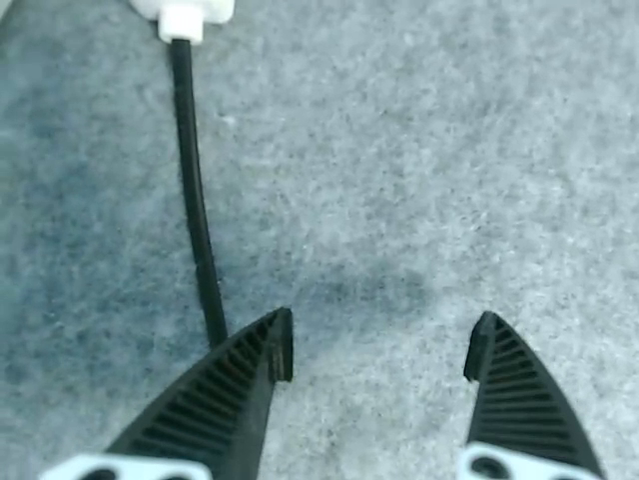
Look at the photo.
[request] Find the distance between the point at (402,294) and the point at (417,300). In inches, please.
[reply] Somewhere around 0.2 inches.
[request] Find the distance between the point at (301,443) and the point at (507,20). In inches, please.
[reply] Somewhere around 5.7 inches.
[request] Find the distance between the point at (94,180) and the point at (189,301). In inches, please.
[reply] Somewhere around 1.8 inches.
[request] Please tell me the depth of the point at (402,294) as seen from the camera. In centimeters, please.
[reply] Its depth is about 14.1 centimeters.
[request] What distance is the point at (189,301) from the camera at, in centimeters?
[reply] Roughly 13.6 centimeters from the viewpoint.
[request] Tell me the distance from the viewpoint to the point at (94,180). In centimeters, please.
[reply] Somewhere near 13.4 centimeters.
